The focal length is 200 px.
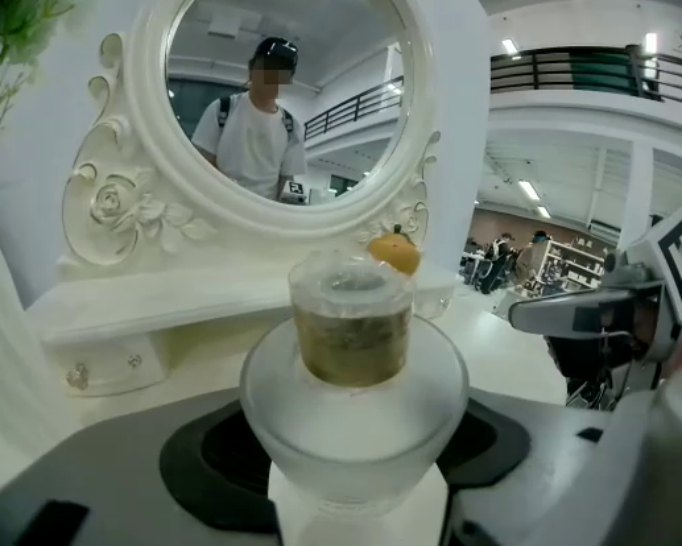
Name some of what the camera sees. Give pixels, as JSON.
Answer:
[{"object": "small bottle", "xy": [352, 344]}]

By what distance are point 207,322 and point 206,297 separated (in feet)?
0.41

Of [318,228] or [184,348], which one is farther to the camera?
[318,228]

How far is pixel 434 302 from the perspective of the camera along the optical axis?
0.38 meters

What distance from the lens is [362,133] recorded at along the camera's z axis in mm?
3621

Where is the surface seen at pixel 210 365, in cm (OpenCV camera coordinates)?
(-16.0, 11.0, 20.3)

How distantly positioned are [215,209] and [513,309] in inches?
13.78

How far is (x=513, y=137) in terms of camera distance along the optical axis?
1.89m

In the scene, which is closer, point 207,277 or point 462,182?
point 207,277

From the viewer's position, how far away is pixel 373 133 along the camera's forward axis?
3418 millimetres

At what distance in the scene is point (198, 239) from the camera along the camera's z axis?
9.35 inches

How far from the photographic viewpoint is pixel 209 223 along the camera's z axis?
239mm

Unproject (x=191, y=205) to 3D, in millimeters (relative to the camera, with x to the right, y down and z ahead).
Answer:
(-190, -88, 217)

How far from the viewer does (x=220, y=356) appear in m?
0.22

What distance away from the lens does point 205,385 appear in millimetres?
177

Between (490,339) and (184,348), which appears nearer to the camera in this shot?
(184,348)

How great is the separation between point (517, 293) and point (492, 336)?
2.36 m

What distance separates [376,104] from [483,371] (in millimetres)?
4600
